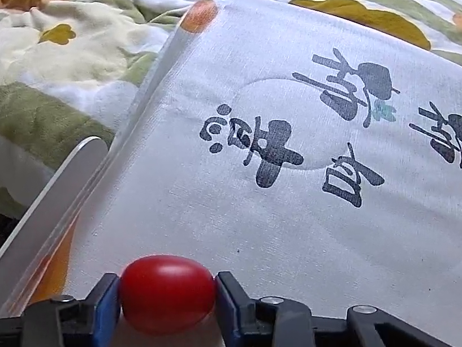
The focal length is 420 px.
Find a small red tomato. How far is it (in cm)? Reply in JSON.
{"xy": [168, 295], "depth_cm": 13.2}
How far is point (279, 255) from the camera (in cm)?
17.5
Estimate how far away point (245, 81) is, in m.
0.24
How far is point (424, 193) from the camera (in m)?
0.19
